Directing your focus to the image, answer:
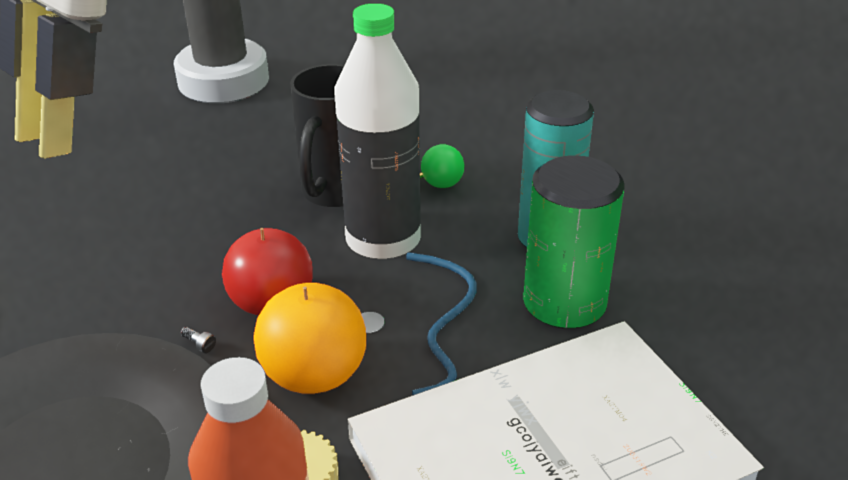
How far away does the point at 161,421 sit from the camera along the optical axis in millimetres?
640

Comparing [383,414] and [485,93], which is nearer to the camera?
[383,414]

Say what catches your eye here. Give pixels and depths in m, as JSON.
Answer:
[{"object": "ball", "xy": [442, 166], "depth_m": 0.845}, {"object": "coin", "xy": [373, 322], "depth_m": 0.722}]

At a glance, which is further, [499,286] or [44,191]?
[44,191]

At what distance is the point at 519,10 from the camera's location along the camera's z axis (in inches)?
47.07

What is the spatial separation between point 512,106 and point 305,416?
0.474 m

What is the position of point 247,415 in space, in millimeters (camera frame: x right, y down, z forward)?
(-83, 83, 436)

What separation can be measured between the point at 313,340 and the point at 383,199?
0.559ft

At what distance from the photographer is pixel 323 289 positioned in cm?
64.8

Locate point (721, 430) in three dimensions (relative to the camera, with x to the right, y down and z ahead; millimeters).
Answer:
(196, 125, 608)

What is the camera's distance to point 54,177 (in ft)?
2.929

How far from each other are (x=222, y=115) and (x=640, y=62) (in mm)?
482

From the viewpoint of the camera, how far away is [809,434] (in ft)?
2.072

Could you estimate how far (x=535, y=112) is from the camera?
0.719 meters

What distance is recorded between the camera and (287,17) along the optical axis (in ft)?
3.884

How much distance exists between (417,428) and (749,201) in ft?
1.376

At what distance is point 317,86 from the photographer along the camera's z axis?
84.2cm
